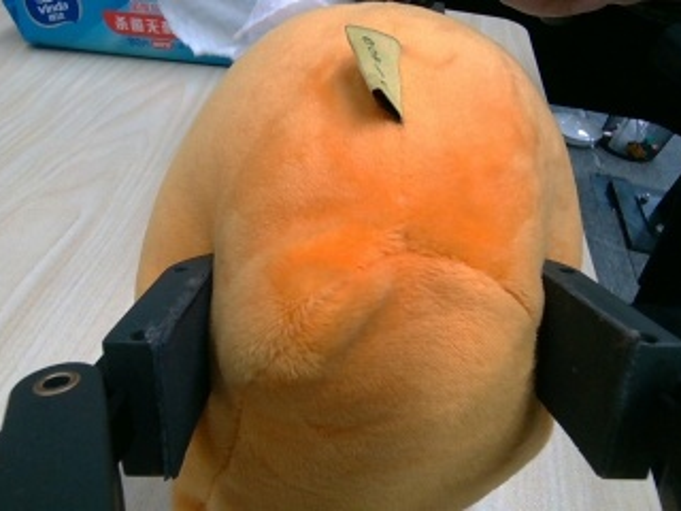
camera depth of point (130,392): 0.064m
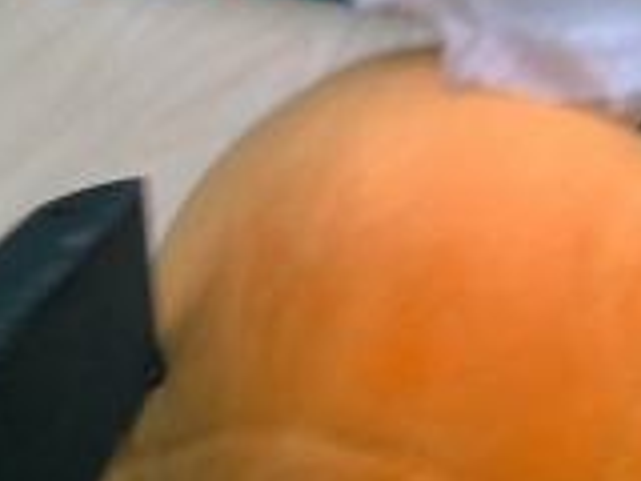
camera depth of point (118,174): 0.259m
